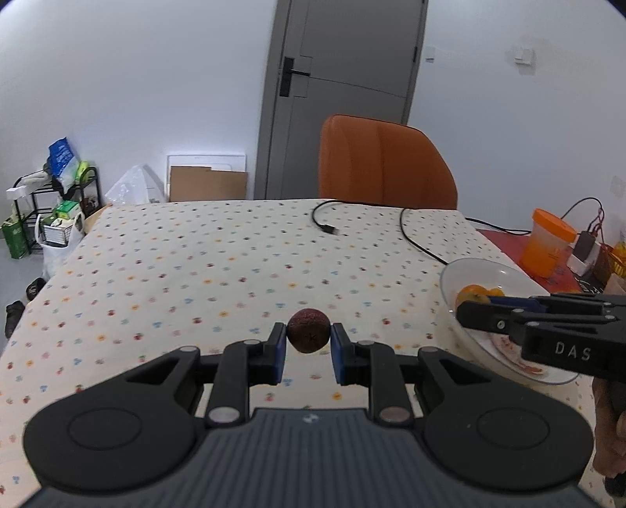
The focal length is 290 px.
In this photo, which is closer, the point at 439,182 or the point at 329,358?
the point at 329,358

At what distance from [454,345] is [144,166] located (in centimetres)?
175.2

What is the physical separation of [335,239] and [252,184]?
1378 mm

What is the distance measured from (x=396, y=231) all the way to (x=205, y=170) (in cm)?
133.0

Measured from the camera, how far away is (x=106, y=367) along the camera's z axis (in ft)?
0.589

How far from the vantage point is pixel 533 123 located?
0.763m

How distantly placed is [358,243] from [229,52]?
1.448m

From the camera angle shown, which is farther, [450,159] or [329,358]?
[450,159]

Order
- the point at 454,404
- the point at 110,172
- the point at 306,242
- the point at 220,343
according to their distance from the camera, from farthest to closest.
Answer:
1. the point at 110,172
2. the point at 306,242
3. the point at 220,343
4. the point at 454,404

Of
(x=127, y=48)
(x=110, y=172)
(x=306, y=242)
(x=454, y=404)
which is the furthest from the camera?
(x=110, y=172)

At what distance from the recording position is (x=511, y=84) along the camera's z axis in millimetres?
812

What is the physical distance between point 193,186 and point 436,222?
137.8 cm

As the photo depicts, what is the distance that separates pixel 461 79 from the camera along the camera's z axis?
109.9cm

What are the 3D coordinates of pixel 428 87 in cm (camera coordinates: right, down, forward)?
(68.3, -100.2, 137.2)

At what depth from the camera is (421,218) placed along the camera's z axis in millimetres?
524

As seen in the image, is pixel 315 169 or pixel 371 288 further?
pixel 315 169

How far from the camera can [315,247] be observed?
14.89 inches

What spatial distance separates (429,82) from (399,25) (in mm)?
421

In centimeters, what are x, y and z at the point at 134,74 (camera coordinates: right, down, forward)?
(-96.6, -102.2, 113.8)

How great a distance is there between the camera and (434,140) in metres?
1.400

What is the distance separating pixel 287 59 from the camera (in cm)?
130.0

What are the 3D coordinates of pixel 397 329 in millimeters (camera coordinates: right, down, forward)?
(84, 66, 268)

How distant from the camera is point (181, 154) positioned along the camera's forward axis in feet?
4.801
